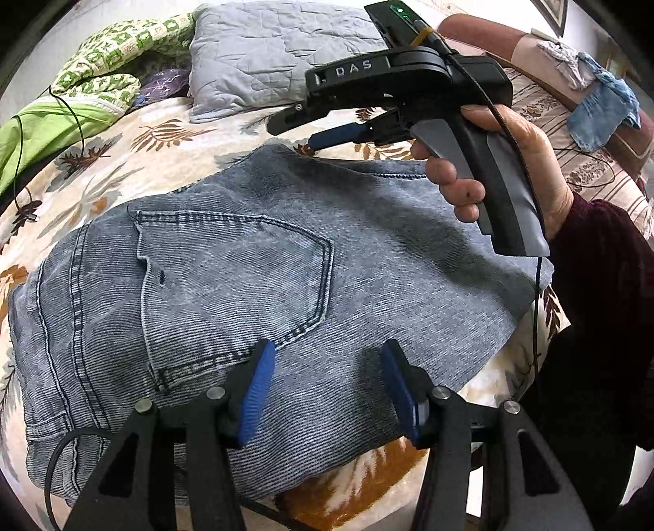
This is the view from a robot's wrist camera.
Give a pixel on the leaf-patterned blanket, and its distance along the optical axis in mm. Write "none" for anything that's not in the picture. [135, 155], 251 millimetres
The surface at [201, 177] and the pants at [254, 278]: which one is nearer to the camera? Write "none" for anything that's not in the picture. pants at [254, 278]
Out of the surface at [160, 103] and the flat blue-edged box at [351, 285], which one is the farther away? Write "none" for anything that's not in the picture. none
